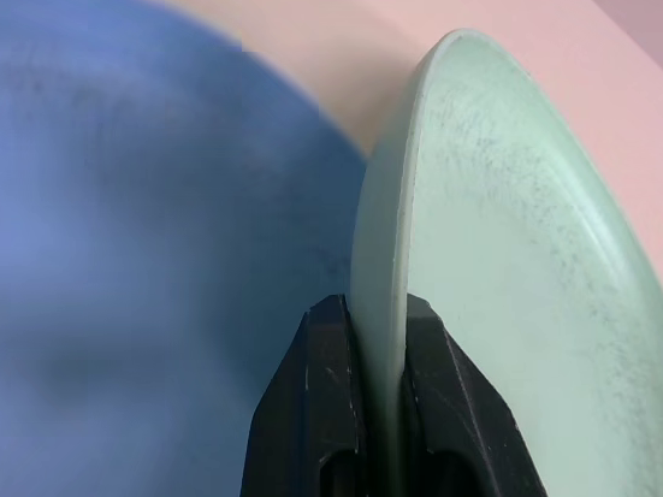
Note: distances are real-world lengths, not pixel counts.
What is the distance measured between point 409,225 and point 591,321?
0.153 metres

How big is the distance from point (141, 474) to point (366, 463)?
0.056m

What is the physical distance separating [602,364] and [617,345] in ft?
0.048

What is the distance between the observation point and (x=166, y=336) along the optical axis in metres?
0.112

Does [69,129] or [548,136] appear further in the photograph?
[548,136]

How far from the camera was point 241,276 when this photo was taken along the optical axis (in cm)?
12.8

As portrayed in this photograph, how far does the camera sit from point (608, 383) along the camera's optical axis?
0.186 m

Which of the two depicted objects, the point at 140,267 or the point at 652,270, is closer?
the point at 140,267

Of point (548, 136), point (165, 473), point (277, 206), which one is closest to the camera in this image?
point (165, 473)

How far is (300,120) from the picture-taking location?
0.149 meters

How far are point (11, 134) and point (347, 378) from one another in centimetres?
10.1

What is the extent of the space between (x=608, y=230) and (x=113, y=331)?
20.0 cm

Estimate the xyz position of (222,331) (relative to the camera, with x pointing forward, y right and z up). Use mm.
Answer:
(119, -28, -21)

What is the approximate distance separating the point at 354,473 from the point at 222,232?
0.085 meters

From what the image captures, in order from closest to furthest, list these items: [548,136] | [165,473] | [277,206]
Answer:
[165,473], [277,206], [548,136]

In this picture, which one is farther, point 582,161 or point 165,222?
point 582,161

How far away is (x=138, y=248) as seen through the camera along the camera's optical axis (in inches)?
4.58

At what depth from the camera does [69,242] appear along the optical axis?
0.357ft

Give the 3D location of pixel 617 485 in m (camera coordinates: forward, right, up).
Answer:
(0.168, 0.103, -0.085)

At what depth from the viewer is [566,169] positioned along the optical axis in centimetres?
20.1

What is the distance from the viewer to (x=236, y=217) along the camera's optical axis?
134 millimetres

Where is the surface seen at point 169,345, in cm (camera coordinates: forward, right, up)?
(11.1, -3.9, -2.3)

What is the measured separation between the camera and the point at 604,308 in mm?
199
